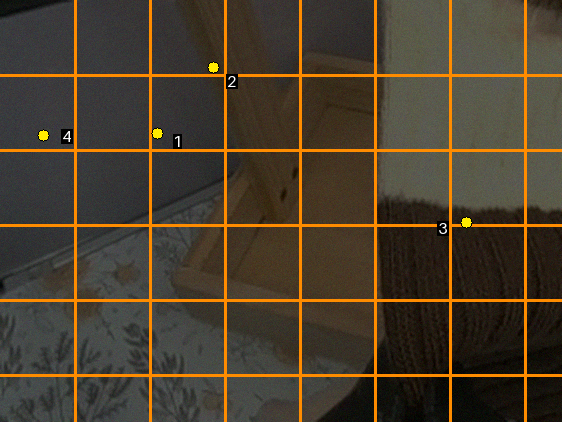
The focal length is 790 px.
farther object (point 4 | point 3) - Point 4
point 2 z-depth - 50cm
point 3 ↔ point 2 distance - 40cm
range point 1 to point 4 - 9cm
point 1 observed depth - 68cm
